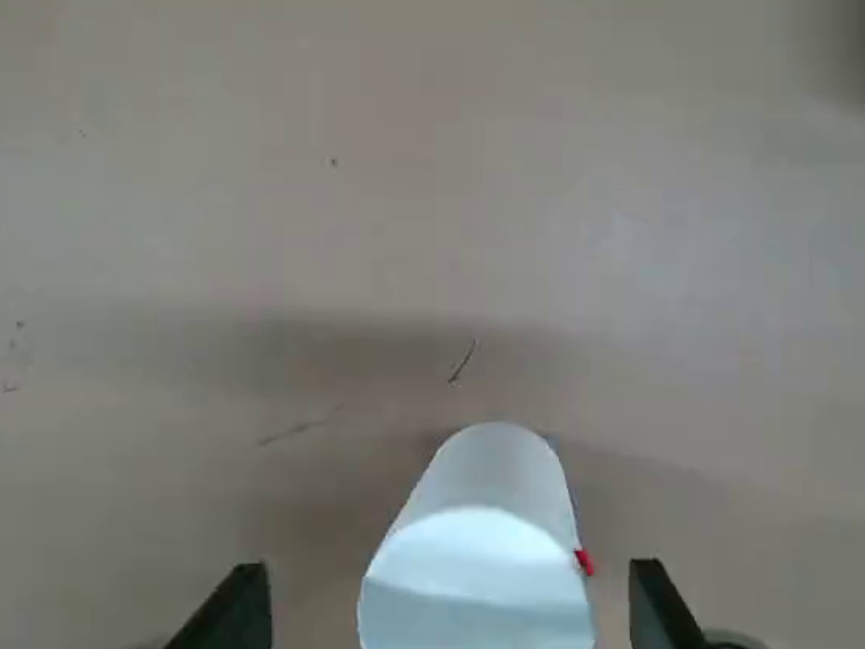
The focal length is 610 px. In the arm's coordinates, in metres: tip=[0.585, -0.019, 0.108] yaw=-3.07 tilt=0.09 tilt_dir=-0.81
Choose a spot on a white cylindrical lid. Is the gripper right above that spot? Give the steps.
White cylindrical lid: pixel (483, 600)
Where the gripper would land: (454, 565)
Gap right in the picture ≈ 0.008 m
Gap up in the picture ≈ -0.003 m
Picture right, in the arm's axes = (cos(yaw), sin(yaw)) = (cos(-3.07), sin(-3.07)) = (-0.997, -0.072)
Picture up, in the arm's axes = (-sin(yaw), cos(yaw)) = (0.072, -0.997)
Move = gap right × picture right + gap up × picture up = 0.008 × (-0.997, -0.072) + (-0.003) × (0.072, -0.997) = (-0.008, 0.002) m
Target = tip + move = (0.585, -0.019) + (-0.008, 0.002) = (0.577, -0.017) m
Distance to move = √((-0.008)² + 0.002²) = 0.008 m
Lined up (within 0.02 m)? 0.008 < 0.02, so yes
